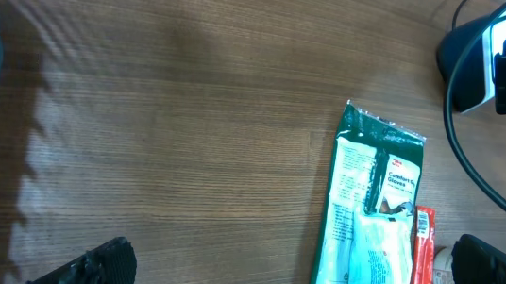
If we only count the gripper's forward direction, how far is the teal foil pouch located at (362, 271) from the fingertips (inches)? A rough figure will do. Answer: 6 inches in the pointing direction.
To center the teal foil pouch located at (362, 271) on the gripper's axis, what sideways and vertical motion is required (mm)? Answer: Move 69 millimeters right and 183 millimeters down.
